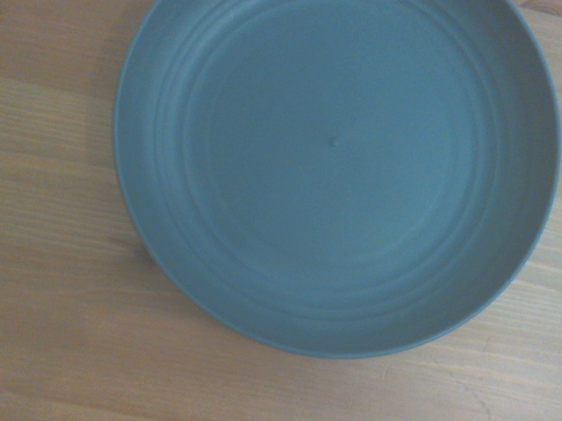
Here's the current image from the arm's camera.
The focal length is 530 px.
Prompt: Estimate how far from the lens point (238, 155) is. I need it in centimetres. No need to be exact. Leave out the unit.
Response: 24

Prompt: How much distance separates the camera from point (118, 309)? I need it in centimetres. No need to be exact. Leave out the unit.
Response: 24

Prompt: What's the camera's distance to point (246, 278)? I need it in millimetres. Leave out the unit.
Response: 237

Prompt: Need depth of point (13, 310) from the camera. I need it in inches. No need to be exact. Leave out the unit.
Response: 10

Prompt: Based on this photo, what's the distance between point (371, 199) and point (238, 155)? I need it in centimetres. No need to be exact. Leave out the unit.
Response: 6

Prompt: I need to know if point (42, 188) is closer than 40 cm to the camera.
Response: Yes

